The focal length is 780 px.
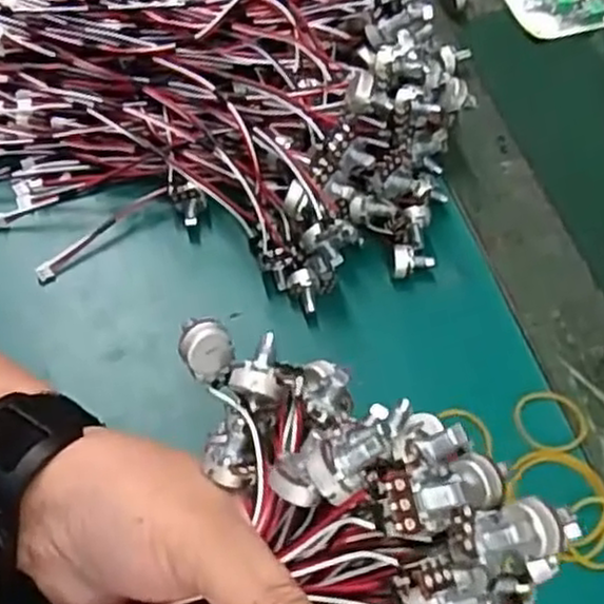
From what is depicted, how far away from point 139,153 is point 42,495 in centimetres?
19.8

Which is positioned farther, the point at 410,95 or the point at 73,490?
the point at 410,95

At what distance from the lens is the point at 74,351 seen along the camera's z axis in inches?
14.08

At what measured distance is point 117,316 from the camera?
362 mm

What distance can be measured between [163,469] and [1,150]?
0.224 m

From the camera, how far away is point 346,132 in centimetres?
35.0

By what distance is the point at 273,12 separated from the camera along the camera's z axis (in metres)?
0.365

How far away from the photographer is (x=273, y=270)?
0.373 m

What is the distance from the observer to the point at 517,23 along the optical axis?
1.602 feet

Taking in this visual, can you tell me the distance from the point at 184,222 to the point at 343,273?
8.3 cm

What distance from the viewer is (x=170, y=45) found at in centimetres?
37.5

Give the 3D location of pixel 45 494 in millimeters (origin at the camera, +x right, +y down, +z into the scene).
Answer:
(-82, 62, 239)

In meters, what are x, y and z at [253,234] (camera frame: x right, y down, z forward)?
(-0.025, -0.032, 0.380)

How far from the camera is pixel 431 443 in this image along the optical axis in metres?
0.224

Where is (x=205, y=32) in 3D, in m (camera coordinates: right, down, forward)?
(-0.047, -0.126, 0.368)

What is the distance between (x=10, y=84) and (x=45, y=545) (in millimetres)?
241

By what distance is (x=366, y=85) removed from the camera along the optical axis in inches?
13.19

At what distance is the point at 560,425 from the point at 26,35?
31.6cm

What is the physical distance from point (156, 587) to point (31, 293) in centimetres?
19.5
